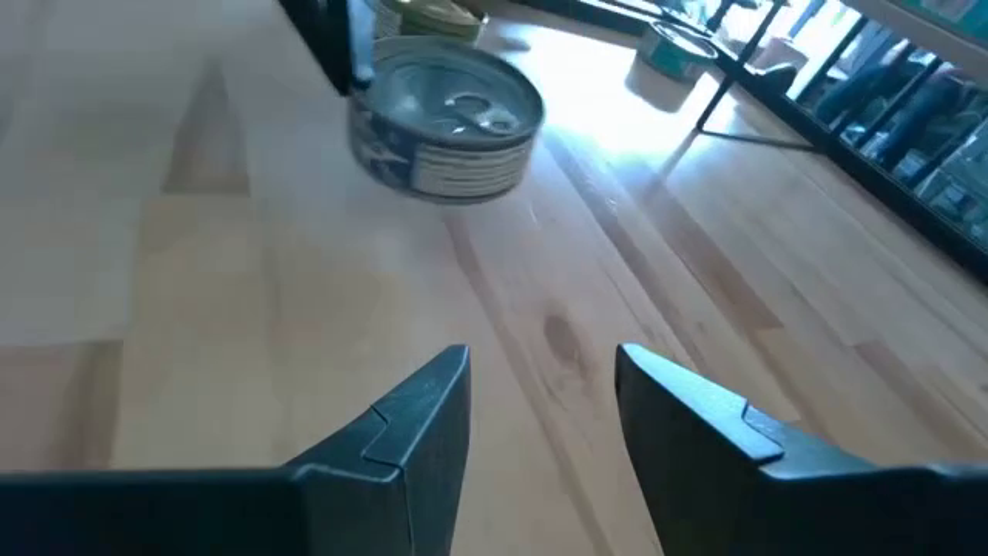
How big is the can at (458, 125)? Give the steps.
Real span ~ 7.0 cm
Opposite edges: (361, 91), (530, 151)
Span in the image = sqrt((530 - 361)**2 + (151 - 91)**2) = 179 px
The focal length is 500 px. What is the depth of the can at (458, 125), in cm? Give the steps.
Depth = focal length * real span / span in the image = 500 * 7.0 / 179 = 19.6 cm
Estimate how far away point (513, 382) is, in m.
0.191
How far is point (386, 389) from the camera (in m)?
0.169
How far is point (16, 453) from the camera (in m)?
0.122
